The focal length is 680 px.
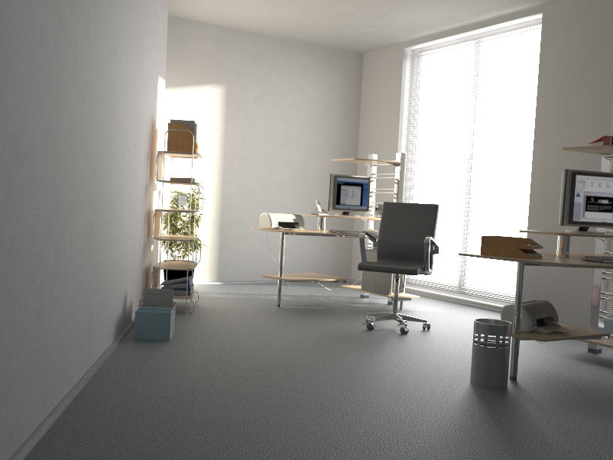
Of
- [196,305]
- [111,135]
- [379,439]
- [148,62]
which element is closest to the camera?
[379,439]

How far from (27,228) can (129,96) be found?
2.32 metres

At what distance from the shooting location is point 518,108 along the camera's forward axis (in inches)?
276

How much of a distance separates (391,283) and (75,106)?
418 centimetres

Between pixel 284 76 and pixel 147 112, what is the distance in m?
3.10

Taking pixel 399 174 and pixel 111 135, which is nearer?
pixel 111 135

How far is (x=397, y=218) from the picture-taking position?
5.89 metres

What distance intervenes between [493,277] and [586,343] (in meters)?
1.72

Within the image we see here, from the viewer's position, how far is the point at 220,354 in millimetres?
4306

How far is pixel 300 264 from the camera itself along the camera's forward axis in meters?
8.60

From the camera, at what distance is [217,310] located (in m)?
6.03

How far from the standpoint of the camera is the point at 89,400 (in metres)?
3.21

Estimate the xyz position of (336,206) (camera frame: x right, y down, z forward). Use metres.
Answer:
(0.30, -0.24, 6.88)

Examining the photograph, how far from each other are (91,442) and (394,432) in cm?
130

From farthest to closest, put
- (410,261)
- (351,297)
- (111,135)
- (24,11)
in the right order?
(351,297) → (410,261) → (111,135) → (24,11)

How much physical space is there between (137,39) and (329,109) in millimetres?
4167

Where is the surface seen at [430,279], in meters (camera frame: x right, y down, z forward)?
(1.43, 0.57, 7.85)

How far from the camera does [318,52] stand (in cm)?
855

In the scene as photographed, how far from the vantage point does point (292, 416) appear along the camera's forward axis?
10.3ft

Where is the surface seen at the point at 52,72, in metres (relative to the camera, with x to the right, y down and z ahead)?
(-1.02, -0.64, 2.71)

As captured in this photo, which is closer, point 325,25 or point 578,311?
point 578,311

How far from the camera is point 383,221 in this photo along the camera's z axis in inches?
233

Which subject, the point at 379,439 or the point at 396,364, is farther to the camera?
the point at 396,364
